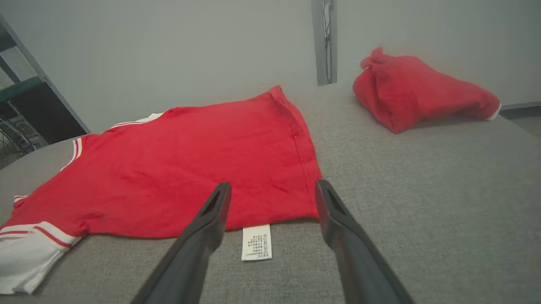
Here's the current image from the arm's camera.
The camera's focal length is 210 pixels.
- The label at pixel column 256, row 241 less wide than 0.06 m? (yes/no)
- yes
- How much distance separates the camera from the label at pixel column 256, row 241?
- 17.9 cm
